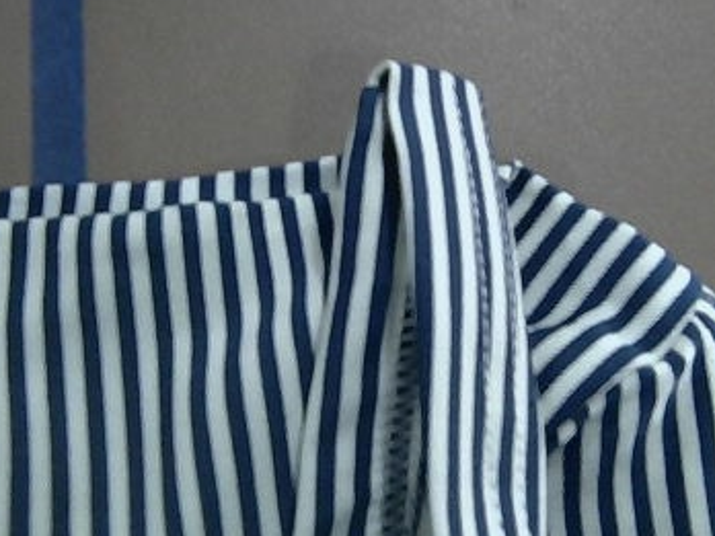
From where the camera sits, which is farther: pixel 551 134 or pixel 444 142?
pixel 551 134

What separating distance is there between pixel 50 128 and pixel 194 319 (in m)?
0.05

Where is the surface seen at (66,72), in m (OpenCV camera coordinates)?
(-0.056, -0.037, 0.181)

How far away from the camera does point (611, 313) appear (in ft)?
0.56

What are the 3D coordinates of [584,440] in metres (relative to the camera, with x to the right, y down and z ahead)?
(0.039, 0.030, 0.164)

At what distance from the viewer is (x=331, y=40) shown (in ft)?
0.61

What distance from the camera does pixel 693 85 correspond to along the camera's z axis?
18.9 cm

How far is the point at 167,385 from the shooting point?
16.3 centimetres

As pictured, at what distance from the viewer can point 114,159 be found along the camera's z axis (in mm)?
178

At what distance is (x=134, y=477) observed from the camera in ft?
0.52

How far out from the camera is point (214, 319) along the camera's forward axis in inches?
6.54

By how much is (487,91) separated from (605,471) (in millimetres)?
75

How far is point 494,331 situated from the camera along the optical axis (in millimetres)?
152

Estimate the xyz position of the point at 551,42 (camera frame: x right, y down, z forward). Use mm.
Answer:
(39, -45, 188)

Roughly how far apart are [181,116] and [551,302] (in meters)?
0.08

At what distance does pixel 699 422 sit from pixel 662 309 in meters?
0.02

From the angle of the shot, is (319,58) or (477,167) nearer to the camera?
(477,167)

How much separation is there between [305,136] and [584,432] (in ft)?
0.24

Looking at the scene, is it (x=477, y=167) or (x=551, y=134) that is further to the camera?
(x=551, y=134)

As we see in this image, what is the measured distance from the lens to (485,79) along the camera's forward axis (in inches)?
7.32

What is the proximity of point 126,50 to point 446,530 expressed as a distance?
0.11 m
